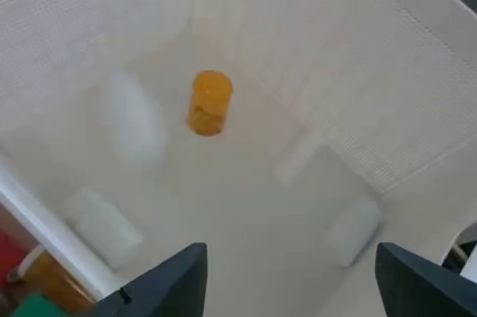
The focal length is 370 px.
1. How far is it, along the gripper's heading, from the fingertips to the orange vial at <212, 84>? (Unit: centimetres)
Roughly 27.4 centimetres.
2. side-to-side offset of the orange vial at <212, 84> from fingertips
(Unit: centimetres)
6.4 centimetres to the left or so.
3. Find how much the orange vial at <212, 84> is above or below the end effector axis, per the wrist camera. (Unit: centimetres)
3.6 centimetres up in the tool frame.
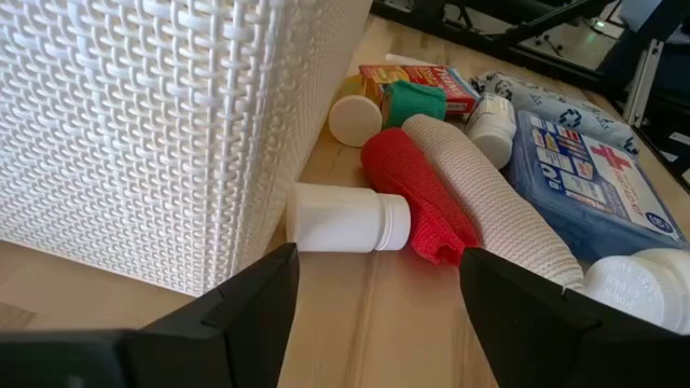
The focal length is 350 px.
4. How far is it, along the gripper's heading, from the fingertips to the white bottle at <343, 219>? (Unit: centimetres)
Roughly 8.6 centimetres.
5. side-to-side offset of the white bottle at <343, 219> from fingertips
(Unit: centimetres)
1.3 centimetres to the left or so.
